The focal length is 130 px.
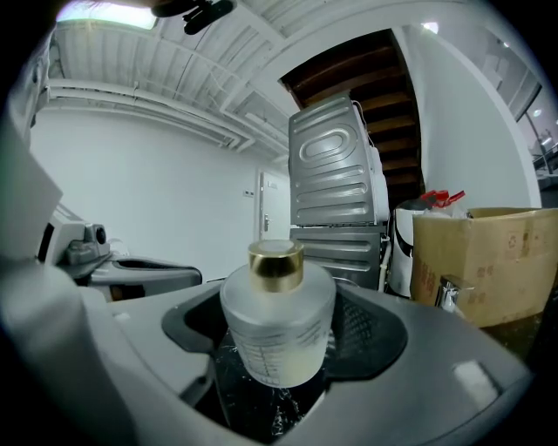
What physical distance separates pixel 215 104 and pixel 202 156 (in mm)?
754

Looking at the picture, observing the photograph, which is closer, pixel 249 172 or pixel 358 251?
pixel 358 251

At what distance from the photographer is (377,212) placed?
0.513 meters

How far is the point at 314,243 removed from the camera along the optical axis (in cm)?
68.5

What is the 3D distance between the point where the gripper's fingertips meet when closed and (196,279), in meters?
0.079

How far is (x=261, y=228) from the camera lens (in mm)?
2400

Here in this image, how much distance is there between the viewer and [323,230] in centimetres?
65.7

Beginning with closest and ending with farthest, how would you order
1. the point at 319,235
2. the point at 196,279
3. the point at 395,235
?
1. the point at 196,279
2. the point at 319,235
3. the point at 395,235

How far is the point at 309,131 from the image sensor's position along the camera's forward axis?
0.721 metres

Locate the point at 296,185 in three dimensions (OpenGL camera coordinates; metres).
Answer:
(0.092, 0.200, -0.775)

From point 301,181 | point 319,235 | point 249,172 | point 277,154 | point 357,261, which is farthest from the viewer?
point 277,154

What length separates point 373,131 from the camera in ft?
3.709

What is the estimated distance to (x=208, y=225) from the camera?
1.715 metres

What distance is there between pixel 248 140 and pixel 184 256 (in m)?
1.895

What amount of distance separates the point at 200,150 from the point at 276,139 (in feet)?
3.877

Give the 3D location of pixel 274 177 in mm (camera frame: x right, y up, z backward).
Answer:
(-159, 899, -2743)

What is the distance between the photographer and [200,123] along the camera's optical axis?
4.310 feet

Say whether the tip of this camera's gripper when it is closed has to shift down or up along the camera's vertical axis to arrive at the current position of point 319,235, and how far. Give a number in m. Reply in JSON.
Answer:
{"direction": "down", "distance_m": 0.034}

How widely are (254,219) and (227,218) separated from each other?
515mm

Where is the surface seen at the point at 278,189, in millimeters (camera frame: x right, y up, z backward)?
(-66, 648, -2828)

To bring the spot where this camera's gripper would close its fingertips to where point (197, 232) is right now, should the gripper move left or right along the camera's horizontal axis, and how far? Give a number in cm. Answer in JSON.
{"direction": "left", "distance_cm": 112.2}

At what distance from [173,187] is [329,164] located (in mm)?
1766

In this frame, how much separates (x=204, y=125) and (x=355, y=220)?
2.013m

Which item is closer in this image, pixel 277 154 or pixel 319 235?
pixel 319 235

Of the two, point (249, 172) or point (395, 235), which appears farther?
point (249, 172)

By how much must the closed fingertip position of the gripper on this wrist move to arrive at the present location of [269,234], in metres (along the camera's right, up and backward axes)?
(-0.225, -0.258, -2.459)

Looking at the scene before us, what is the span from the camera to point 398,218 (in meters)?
0.968
